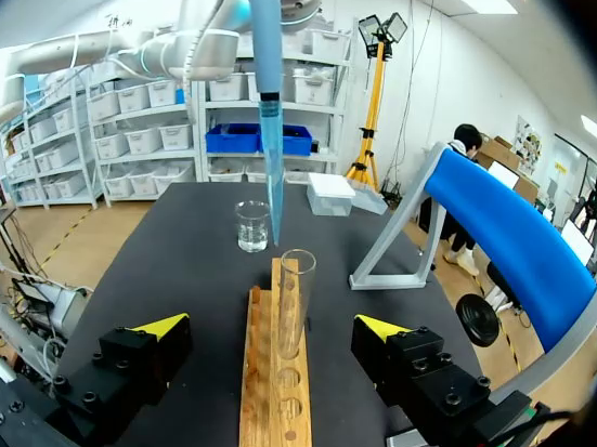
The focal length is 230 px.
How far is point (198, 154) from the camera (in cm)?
176.9
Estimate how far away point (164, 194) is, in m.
0.635
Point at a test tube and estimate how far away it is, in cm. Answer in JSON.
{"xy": [298, 263], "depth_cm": 13.5}
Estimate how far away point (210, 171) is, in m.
1.943
